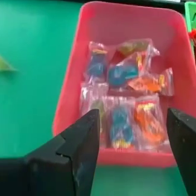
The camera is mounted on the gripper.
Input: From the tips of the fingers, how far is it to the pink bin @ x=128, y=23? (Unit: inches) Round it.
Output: 7 inches
